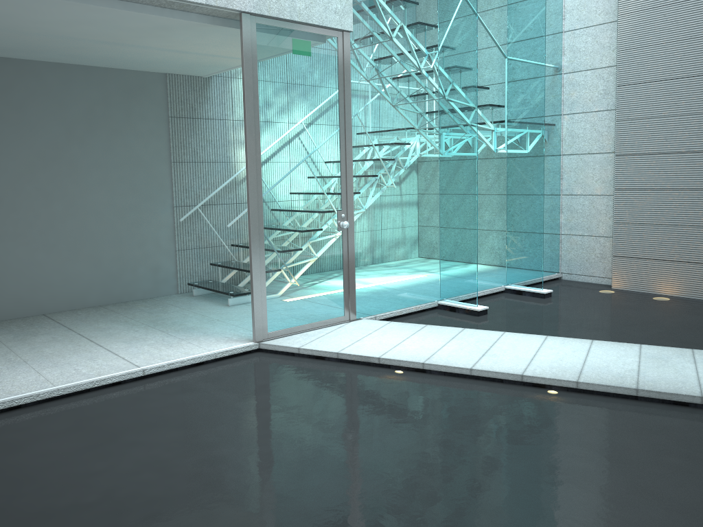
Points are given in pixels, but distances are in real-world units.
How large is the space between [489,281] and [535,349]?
194 cm

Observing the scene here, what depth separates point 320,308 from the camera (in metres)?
4.24

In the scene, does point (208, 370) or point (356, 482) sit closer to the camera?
point (356, 482)

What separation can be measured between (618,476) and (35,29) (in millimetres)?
3985

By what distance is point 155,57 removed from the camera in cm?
473

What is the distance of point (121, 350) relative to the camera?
3.77 meters

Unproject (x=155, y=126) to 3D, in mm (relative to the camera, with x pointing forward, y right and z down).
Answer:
(5404, -1741, -1029)

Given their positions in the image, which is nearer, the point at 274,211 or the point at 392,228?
the point at 274,211

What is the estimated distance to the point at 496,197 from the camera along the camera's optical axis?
5489 mm

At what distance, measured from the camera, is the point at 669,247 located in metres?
5.30

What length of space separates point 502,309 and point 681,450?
2561 mm

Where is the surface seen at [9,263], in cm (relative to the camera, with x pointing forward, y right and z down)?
(471, -264, 17)

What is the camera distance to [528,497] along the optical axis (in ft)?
6.79

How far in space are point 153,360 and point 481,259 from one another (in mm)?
3012

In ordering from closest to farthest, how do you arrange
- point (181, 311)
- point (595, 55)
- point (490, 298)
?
point (181, 311), point (490, 298), point (595, 55)

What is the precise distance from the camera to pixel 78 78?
195 inches

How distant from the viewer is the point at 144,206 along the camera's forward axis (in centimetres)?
539

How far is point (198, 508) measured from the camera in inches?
80.7

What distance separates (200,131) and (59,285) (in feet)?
6.06

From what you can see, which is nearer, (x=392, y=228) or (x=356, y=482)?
(x=356, y=482)

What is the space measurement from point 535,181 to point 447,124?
1073mm

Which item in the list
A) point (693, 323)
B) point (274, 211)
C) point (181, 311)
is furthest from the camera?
point (181, 311)

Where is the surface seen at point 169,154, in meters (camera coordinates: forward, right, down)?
(5.51, -1.64, -0.80)
